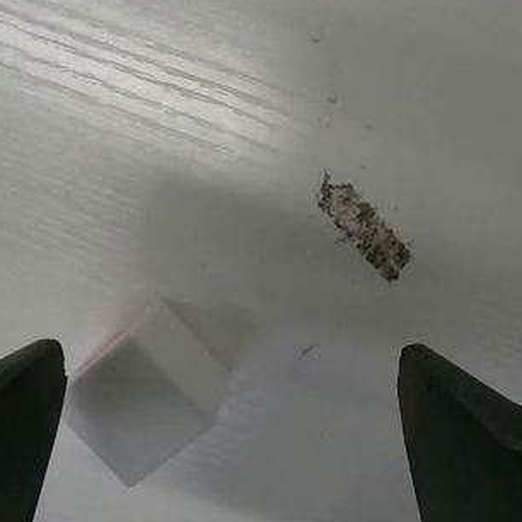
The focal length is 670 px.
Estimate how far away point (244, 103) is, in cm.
16.6
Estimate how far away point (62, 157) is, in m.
0.173
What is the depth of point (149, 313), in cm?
17.5
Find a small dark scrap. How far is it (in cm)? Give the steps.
Pixel: (353, 217)
Edges: (321, 182), (401, 268)
Apparent size = sqrt((401 - 321)^2 + (268 - 182)^2) = 117 px
Real size: about 3.0 cm
Depth = focal length * real size / apparent size = 670 * 3.0 / 117 = 17.2 cm
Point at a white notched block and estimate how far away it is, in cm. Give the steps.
Pixel: (149, 393)
Edges: (90, 448), (202, 343)
Apparent size = sqrt((202 - 90)^2 + (448 - 343)^2) = 154 px
Real size: about 3.9 cm
Depth = focal length * real size / apparent size = 670 * 3.9 / 154 = 17.0 cm
